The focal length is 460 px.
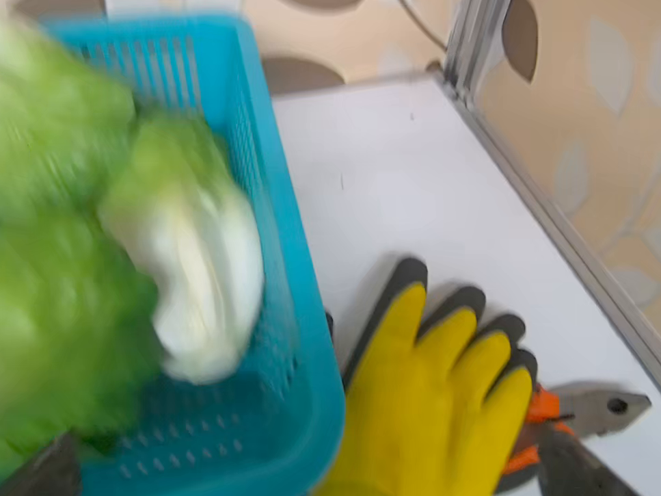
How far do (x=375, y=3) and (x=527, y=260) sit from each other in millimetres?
301

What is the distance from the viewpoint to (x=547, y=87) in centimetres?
42.9

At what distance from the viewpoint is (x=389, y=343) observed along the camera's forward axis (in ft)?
0.928

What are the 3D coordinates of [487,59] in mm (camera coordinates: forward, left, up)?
(491, -168, 191)

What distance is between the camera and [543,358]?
337 mm

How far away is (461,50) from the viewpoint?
522mm

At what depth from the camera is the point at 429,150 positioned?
444mm

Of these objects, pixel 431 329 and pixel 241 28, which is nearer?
pixel 431 329

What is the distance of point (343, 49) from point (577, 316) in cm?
34.8

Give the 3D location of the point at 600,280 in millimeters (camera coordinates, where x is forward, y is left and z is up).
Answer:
(397, -220, -23)

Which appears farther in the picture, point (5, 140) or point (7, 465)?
point (5, 140)

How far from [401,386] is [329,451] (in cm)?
7.4

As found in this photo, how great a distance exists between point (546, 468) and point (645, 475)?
0.276 metres

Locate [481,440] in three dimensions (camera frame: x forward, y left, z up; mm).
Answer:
(272, -83, -98)

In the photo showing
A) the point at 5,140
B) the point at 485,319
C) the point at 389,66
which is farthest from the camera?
the point at 389,66

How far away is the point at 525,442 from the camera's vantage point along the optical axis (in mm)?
291

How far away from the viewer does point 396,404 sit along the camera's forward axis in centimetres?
26.1

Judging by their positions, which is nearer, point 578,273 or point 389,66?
point 578,273

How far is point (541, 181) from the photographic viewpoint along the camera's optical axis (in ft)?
1.511

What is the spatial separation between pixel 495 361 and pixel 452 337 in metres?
0.030

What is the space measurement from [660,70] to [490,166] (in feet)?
0.487

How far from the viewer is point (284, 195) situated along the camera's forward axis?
0.274m

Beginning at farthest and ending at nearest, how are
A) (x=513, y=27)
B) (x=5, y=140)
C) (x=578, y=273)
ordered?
(x=513, y=27), (x=578, y=273), (x=5, y=140)
